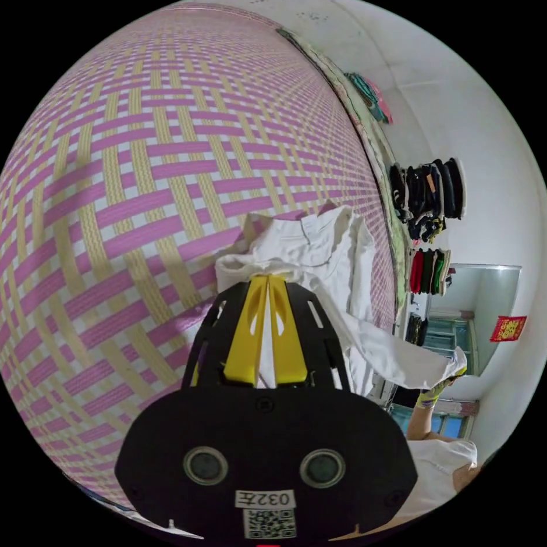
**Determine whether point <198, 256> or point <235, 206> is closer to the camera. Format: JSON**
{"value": "point <198, 256>"}

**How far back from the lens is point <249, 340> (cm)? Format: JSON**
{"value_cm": 7.4}

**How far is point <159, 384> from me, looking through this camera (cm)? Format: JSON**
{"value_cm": 9.1}

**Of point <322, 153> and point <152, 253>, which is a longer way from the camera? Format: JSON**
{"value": "point <322, 153>"}

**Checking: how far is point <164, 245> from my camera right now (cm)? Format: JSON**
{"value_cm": 10.4}

